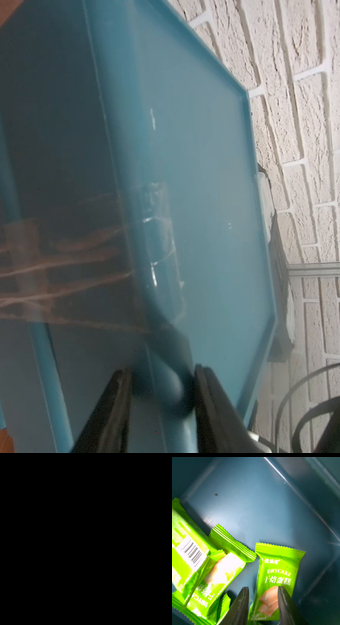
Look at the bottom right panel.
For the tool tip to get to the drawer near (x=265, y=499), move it 0.1 centimetres left, 7.7 centimetres up and 6.0 centimetres forward.
